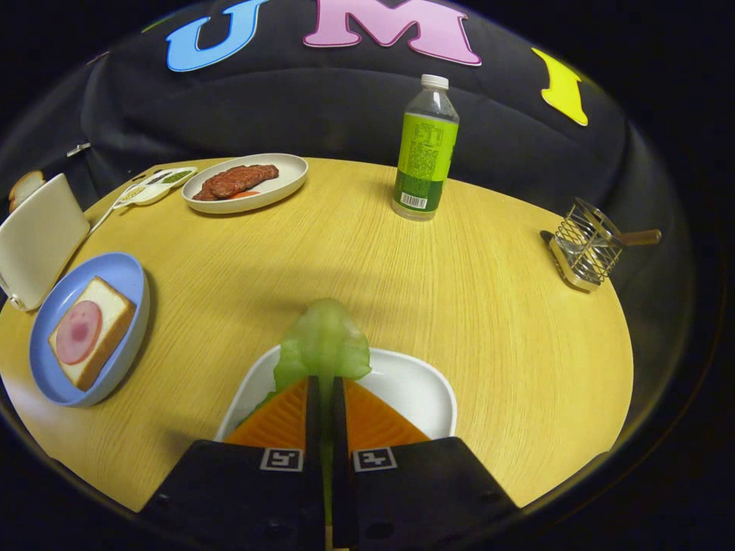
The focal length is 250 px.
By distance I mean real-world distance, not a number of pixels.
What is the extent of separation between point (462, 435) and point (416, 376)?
65mm

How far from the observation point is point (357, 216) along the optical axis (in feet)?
1.014

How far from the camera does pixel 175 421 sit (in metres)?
0.109

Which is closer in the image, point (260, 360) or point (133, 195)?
point (260, 360)

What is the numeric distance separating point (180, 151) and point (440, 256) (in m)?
0.773

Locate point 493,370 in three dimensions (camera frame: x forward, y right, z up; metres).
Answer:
(0.172, 0.105, -0.085)

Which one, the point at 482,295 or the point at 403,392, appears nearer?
the point at 403,392

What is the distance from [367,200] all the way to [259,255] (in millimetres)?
179

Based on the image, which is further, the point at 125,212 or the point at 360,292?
the point at 125,212

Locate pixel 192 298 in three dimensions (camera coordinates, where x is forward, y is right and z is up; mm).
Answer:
(193, -162, -24)

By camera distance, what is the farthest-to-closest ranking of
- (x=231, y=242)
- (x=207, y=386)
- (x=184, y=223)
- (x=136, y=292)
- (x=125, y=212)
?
(x=125, y=212) > (x=184, y=223) > (x=231, y=242) > (x=136, y=292) > (x=207, y=386)

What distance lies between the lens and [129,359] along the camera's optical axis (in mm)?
115

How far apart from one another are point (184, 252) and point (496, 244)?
39.1 cm

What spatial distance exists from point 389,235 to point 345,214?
69mm

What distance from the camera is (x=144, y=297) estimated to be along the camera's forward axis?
151mm

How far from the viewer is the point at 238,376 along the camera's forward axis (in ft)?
0.485

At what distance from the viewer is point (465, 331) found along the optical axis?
0.198 meters

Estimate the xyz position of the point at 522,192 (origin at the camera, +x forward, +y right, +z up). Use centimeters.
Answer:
(51.1, 39.9, 23.8)

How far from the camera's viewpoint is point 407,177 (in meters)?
0.268

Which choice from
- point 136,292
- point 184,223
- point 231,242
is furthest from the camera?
point 184,223

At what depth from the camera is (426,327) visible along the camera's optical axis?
0.198m

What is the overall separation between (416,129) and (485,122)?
0.343 m

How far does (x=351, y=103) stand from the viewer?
40.4 centimetres
